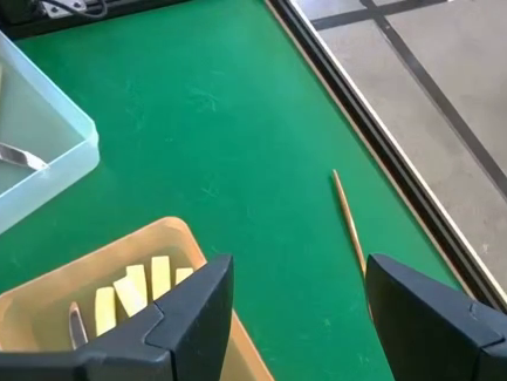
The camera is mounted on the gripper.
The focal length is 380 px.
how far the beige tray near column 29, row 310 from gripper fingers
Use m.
0.374
